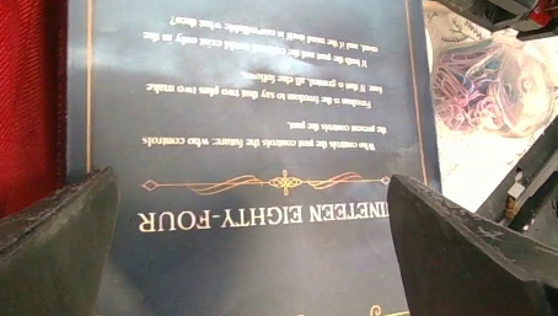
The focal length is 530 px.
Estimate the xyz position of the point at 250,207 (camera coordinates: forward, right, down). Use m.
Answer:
(0.176, -0.010, 0.016)

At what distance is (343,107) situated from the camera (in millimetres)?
201

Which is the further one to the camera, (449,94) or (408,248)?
(449,94)

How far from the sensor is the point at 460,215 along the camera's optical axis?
0.11 meters

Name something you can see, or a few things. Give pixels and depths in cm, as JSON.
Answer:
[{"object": "blue book", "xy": [248, 41], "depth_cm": 18.3}]

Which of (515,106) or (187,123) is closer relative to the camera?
(187,123)

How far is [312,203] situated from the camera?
0.19 metres

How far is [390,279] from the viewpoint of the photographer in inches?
7.86

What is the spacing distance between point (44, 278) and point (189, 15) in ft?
0.33

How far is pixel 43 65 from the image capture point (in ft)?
0.51

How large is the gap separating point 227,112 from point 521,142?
0.930 ft

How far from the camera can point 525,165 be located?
41.4 centimetres

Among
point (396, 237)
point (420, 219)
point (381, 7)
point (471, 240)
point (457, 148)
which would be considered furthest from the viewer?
point (457, 148)

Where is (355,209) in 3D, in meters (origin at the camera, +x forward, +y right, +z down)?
(0.197, 0.028, 0.019)

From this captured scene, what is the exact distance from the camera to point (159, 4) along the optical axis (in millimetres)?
166

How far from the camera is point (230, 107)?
6.93 inches

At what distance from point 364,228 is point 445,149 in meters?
0.16

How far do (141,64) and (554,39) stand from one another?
0.36 m
